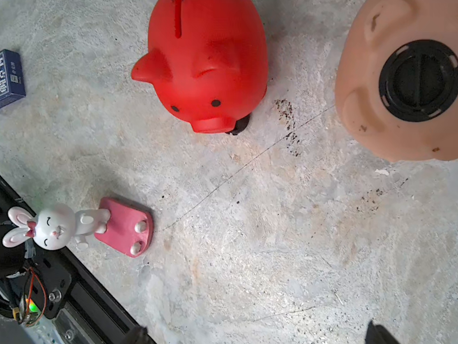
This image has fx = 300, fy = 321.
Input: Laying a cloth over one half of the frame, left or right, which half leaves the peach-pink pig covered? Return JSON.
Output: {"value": "right"}
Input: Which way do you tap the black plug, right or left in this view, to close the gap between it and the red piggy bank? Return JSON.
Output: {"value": "left"}
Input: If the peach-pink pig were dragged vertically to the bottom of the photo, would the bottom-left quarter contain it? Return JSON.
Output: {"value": "no"}
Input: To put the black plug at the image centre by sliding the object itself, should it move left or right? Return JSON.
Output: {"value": "left"}
